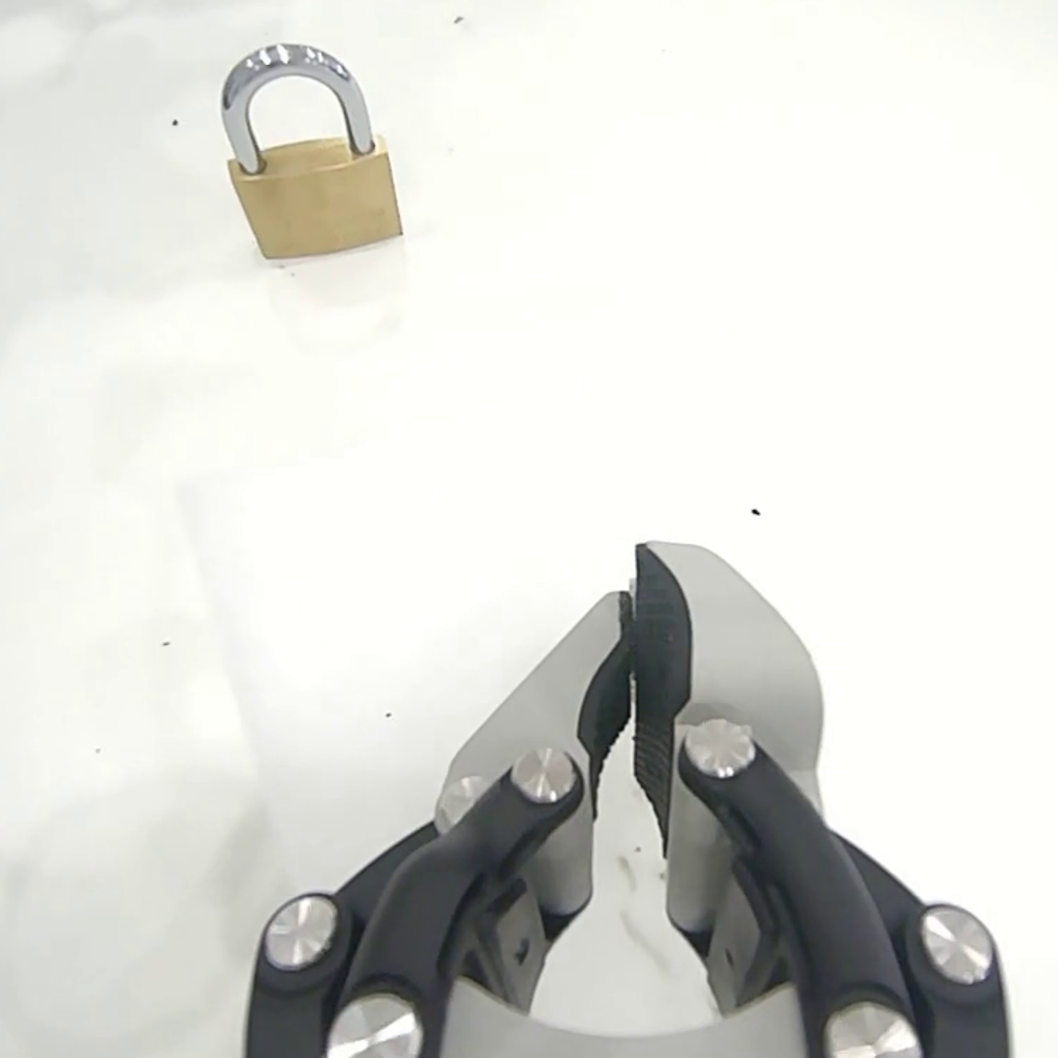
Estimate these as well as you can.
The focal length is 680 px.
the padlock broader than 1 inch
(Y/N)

Y

